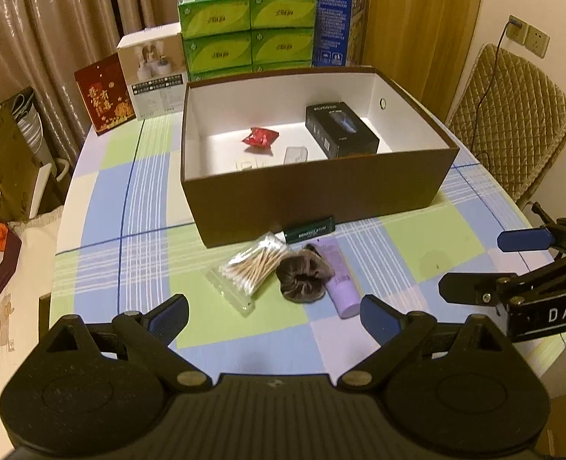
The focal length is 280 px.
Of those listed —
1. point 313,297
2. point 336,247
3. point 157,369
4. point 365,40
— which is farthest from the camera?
point 365,40

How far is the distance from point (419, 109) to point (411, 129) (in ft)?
0.13

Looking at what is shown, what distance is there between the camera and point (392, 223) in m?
0.38

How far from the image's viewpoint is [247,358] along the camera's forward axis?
0.27 meters

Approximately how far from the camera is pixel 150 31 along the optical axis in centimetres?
41.9

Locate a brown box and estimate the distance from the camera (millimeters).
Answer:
[318, 193], 310 millimeters

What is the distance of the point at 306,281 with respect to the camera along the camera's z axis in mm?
296

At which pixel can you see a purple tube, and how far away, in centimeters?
(341, 280), 29.5 centimeters

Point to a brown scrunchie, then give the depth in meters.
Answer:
(303, 280), 0.297 meters

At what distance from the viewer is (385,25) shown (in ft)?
2.00

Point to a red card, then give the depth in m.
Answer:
(104, 94), 0.438 m

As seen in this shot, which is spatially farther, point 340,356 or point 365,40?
point 365,40

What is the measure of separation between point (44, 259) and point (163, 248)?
611 mm

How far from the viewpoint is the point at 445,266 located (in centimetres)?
33.3

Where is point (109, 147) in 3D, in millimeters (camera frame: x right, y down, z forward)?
(-348, -166, 473)

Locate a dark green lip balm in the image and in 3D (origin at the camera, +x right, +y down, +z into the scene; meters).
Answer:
(310, 230), at (0.034, 0.000, 0.350)

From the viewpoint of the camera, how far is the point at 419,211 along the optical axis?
1.278 ft

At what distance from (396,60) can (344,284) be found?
0.78m

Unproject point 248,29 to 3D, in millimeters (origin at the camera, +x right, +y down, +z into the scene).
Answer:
(-64, -384, 437)

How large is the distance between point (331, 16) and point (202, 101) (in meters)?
0.33

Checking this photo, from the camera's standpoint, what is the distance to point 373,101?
48.3cm

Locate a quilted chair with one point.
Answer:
[507,113]

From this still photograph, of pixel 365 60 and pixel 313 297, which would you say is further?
pixel 365 60
